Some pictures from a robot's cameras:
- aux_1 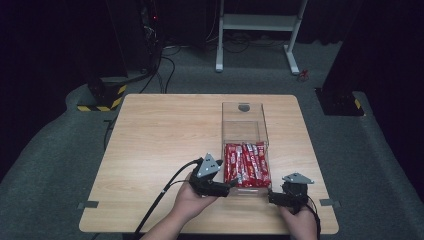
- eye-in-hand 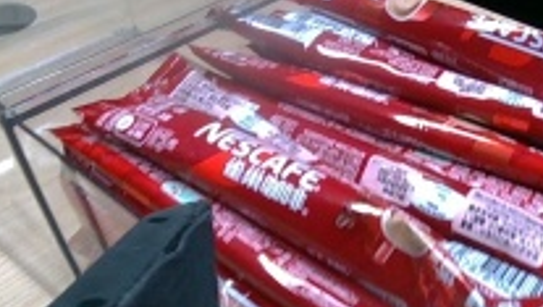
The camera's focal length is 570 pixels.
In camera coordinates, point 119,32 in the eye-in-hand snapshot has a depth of 38.7 cm.
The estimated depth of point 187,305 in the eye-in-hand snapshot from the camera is 8.8 cm.
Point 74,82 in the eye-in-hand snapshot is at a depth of 16.7 cm.
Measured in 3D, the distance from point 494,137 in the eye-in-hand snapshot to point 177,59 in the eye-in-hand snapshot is 10.4 cm.
